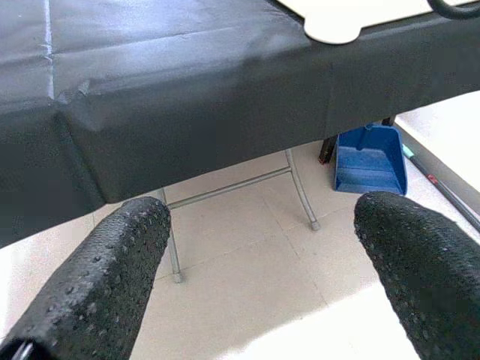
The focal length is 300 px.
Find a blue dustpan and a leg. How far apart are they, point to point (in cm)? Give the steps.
Blue dustpan: pixel (380, 165), depth: about 107.7 cm
Leg: pixel (313, 221), depth: about 98.1 cm
Offset in the image plane: about 32.2 cm
Depth offset = 107.7 - 98.1 = 9.6 cm
Straight-line distance = sqrt(offset in the image plane^2 + depth offset^2) = sqrt(32.2^2 + 9.6^2) = 33.6 cm
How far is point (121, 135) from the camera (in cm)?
24.2
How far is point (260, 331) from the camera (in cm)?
77.8
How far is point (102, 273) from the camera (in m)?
0.06
